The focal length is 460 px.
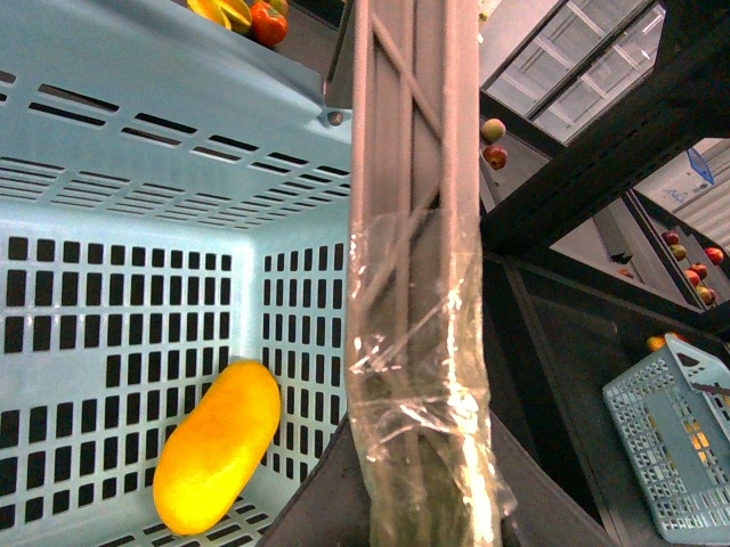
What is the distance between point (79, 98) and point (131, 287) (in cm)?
17.1

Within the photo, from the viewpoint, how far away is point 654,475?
3.324 ft

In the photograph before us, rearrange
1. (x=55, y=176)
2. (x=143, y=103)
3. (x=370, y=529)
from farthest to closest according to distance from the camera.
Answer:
(x=55, y=176), (x=143, y=103), (x=370, y=529)

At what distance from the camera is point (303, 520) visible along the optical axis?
0.06 m

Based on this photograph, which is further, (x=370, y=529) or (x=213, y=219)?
(x=213, y=219)

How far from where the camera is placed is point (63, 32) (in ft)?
0.40

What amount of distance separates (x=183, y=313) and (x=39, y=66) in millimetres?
229

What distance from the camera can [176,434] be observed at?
0.979 feet

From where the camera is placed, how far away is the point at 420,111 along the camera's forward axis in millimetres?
75

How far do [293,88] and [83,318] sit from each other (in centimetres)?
22.8

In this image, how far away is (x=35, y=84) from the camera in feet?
0.47

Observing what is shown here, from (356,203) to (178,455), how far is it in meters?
0.27

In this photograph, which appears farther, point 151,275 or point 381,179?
point 151,275

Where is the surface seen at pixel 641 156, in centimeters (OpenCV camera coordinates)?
(51.9, -23.1, 84.7)

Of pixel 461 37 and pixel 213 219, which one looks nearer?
pixel 461 37

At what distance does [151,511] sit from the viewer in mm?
299

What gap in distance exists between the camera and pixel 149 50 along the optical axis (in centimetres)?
13.2

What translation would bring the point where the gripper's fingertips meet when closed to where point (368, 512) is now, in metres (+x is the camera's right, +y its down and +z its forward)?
(-0.008, 0.011, -0.038)

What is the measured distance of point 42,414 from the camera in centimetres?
27.2

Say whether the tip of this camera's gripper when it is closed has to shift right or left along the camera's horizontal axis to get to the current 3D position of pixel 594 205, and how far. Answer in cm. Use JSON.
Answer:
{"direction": "right", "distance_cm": 49.5}

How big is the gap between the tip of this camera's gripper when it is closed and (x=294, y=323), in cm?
25.0

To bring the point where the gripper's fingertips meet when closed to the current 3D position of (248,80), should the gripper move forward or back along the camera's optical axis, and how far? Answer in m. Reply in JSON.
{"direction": "forward", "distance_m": 0.052}

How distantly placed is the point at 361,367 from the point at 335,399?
0.24 metres

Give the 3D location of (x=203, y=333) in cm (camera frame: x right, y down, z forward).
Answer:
(-12.3, 4.1, 34.7)

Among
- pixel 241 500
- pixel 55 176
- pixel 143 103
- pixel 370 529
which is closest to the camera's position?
pixel 370 529

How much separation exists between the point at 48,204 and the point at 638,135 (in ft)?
2.85

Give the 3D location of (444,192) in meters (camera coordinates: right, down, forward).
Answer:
(0.012, -0.014, 0.071)
